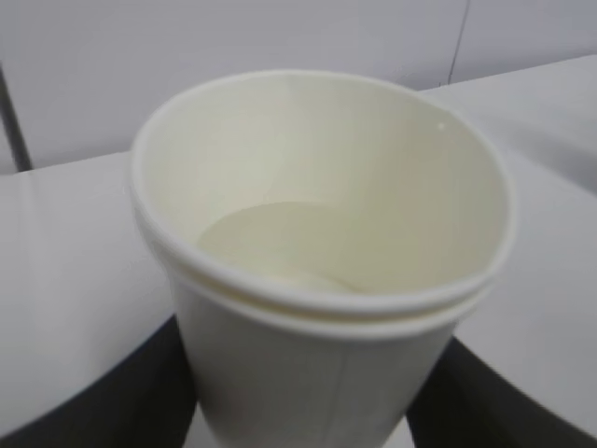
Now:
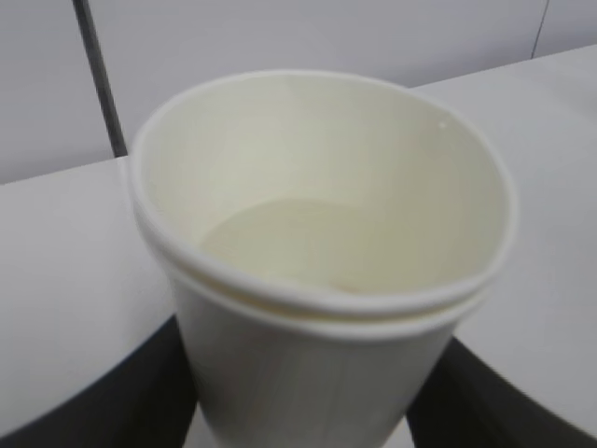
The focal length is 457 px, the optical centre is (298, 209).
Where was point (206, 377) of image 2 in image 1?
on the gripper
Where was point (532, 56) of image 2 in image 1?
[450, 82]
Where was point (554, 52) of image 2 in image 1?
[470, 79]
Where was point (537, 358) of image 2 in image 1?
hidden
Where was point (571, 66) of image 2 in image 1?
[484, 93]
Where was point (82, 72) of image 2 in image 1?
out of view
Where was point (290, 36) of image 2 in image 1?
[212, 53]
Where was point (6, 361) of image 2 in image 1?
out of view
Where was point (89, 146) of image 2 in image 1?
out of view
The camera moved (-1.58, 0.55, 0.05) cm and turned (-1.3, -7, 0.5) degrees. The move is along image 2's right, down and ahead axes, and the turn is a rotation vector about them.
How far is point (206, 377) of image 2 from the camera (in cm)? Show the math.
Same point in image 1: it moves with the camera, so can't triangulate
Estimated depth ≈ 9.0 cm
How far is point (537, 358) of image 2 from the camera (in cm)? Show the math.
Same point in image 1: hidden, so can't triangulate
Estimated depth ≈ 17.2 cm
